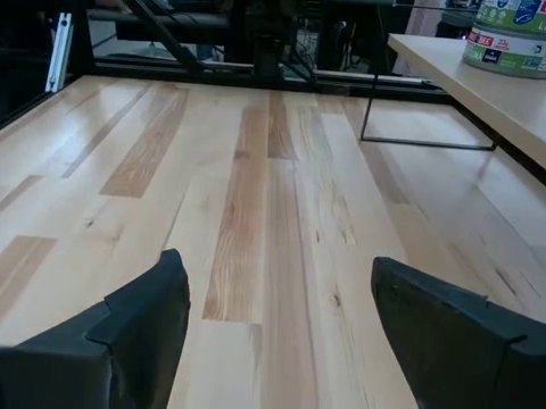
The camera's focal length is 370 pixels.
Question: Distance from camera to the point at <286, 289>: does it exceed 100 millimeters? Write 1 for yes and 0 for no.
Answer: 1

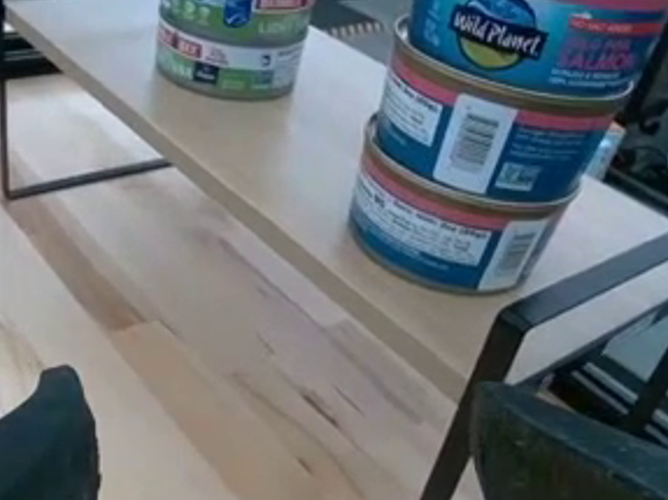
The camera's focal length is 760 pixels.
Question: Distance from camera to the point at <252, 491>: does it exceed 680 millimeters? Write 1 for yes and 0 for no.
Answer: 0

